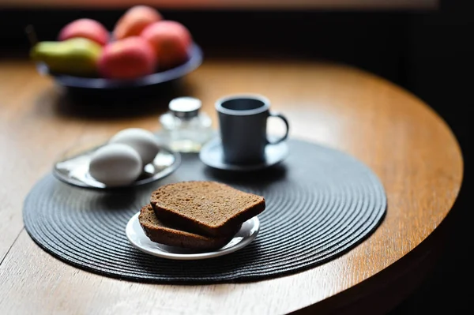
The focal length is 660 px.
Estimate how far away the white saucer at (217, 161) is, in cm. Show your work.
Edges: (200, 149), (287, 156)
Real span ≈ 14.2 cm
Span in pixels = √((287 - 200)² + (156 - 149)²) = 87 px
Depth = focal length × real span / span in pixels = 660 × 14.2 / 87 = 107.7 cm
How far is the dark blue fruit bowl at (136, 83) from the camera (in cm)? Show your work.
Edges: (41, 73), (202, 52)
Real span ≈ 34.3 cm
Span in pixels = √((202 - 41)² + (73 - 52)²) = 162 px
Depth = focal length × real span / span in pixels = 660 × 34.3 / 162 = 139.7 cm
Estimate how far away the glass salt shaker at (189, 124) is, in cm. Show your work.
Edges: (185, 96), (185, 152)
Real span ≈ 10.0 cm
Span in pixels = 152 - 96 = 56 px
Depth = focal length × real span / span in pixels = 660 × 10.0 / 56 = 117.9 cm
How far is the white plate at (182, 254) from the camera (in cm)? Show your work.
Edges: (125, 235), (254, 239)
Real span ≈ 16.0 cm
Span in pixels = √((254 - 125)² + (239 - 235)²) = 129 px
Depth = focal length × real span / span in pixels = 660 × 16.0 / 129 = 81.9 cm
